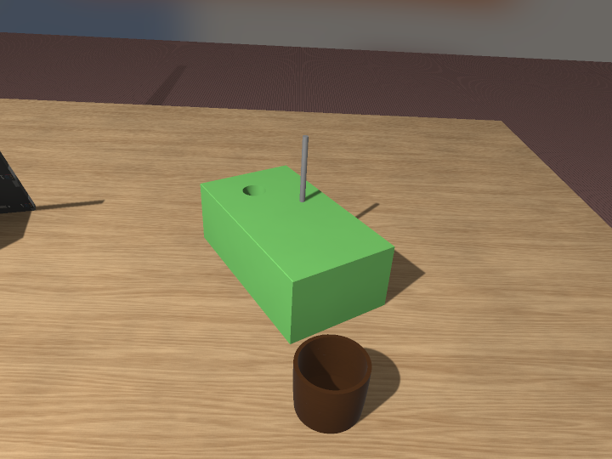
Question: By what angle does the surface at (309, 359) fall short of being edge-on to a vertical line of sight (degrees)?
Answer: 2

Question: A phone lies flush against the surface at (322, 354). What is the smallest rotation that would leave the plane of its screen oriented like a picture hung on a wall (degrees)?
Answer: 2

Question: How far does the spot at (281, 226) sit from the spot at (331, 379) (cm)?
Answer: 12.0

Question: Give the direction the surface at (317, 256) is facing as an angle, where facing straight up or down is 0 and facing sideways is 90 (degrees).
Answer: 0

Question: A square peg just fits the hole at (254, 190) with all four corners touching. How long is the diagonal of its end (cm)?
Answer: 2.0

